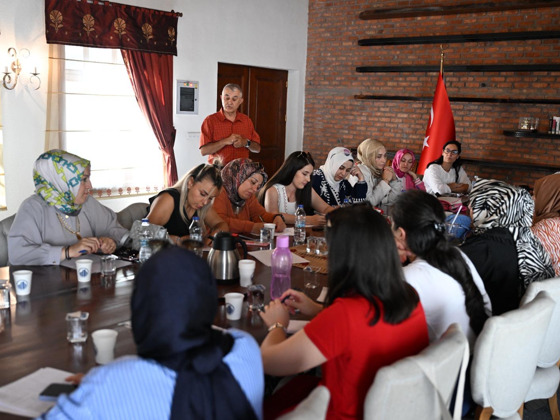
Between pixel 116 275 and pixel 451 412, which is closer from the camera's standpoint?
pixel 451 412

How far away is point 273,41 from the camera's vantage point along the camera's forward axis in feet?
27.1

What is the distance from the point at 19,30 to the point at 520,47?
5.73 m

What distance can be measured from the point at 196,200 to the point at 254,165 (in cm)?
84

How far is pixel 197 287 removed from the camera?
1259 mm

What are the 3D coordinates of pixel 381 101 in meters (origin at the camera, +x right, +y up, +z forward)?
(1.46, 1.57, 8.26)

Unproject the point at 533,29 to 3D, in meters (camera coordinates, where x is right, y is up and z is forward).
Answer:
(3.11, 2.21, 7.04)

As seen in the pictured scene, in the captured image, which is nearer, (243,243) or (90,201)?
(243,243)

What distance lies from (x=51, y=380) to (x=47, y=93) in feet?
16.1

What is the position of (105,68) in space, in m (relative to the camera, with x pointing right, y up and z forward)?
(-1.95, 1.58, 6.40)

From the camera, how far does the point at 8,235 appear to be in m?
2.80

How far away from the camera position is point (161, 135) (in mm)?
6906

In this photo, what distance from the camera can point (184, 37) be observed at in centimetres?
697

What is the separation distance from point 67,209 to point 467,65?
19.5ft

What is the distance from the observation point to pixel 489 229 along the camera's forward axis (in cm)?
292

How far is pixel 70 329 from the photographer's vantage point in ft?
6.21

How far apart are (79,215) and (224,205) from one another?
1.09 meters

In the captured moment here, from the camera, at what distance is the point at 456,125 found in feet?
25.2

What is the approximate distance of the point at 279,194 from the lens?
14.8ft

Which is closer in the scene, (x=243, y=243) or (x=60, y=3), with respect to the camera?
(x=243, y=243)

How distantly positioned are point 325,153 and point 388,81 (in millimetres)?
1476

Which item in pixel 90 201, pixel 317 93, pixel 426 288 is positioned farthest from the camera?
pixel 317 93

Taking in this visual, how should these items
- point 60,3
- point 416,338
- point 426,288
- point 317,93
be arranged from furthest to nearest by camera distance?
1. point 317,93
2. point 60,3
3. point 426,288
4. point 416,338
